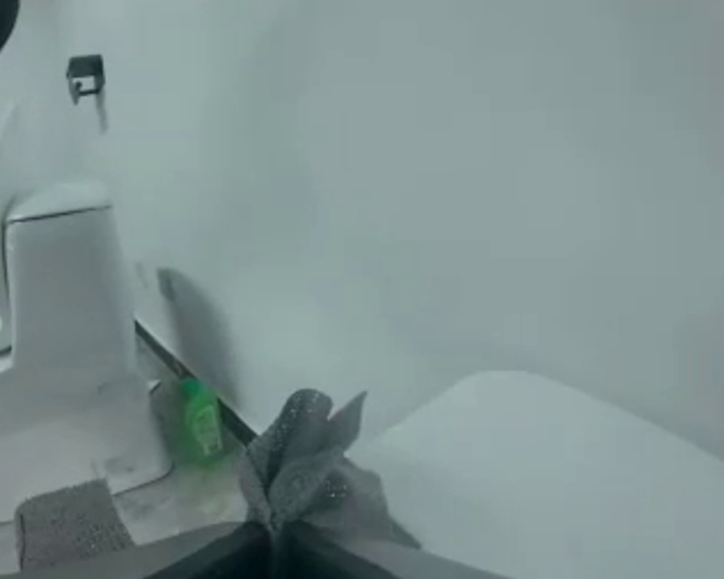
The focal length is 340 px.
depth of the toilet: 38.0 centimeters
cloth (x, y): (305, 440)
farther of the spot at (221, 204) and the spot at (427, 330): the spot at (221, 204)
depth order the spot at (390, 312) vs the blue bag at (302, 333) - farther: not found
